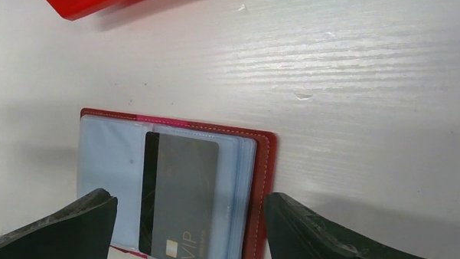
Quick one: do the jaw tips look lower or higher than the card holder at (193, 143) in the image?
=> Lower.
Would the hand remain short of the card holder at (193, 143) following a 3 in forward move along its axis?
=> No.
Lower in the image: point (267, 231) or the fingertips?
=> Point (267, 231).
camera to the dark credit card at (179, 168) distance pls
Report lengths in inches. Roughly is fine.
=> About 8 in.
